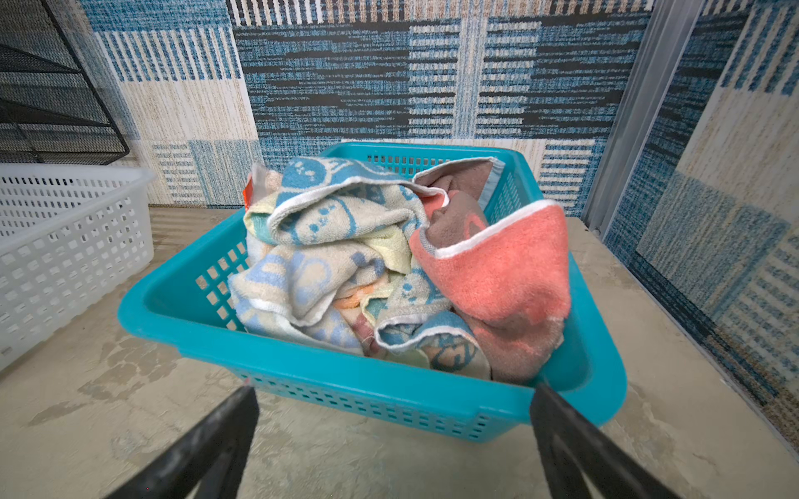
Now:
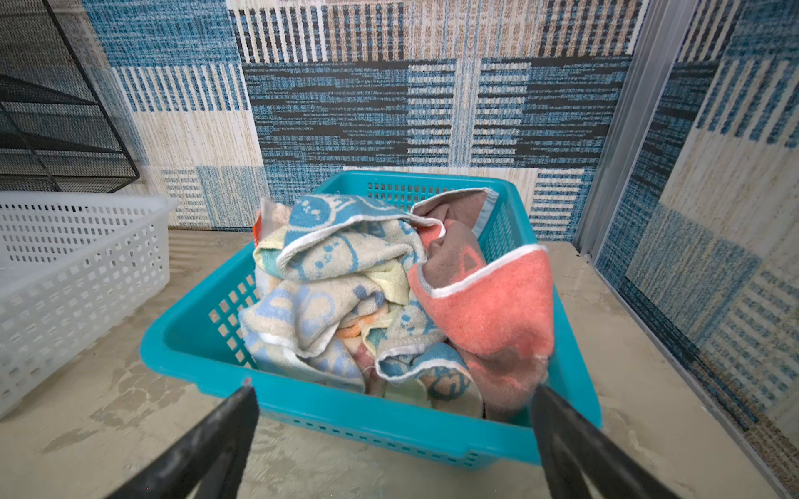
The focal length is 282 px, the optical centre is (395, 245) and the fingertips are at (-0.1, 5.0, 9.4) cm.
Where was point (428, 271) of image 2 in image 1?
[430, 236]
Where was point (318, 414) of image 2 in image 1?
[315, 378]
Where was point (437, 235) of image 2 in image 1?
[440, 205]
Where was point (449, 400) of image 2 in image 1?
[453, 371]
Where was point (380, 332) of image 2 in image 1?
[380, 302]
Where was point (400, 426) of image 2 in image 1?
[404, 389]
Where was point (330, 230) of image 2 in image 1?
[325, 191]
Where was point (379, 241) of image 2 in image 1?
[379, 207]
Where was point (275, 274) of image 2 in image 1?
[267, 241]
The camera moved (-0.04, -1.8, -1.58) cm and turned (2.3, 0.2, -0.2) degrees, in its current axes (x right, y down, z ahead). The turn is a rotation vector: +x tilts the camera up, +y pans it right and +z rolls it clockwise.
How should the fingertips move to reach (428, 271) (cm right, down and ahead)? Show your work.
In image 1: (430, 236)
Lens distortion: small, but non-square pixels can throw off triangulation
Estimated depth: about 23.6 cm
Right of the camera = (x - centre x) * depth / focal length = (428 - 395) * 23.6 / 282 = 2.8 cm
Down from the camera = (y - centre y) * depth / focal length = (271 - 245) * 23.6 / 282 = 2.2 cm
From the fingertips = (right, down, depth) - fingertips = (2.8, 2.2, 23.6) - (-0.1, 5.0, 9.4) = (2.9, -2.8, 14.2) cm
Between the fingers? no
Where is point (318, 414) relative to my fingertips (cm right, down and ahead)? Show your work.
In image 1: (315, 378)
Lens distortion: small, but non-square pixels can throw off triangulation
Estimated depth: about 13.4 cm
Right of the camera: about -3.7 cm
Down from the camera: about 7.5 cm
From the fingertips = (right, down, depth) - fingertips = (-3.7, 7.5, 13.4) - (-0.1, 5.0, 9.4) = (-3.6, 2.5, 4.0) cm
Between the fingers? no
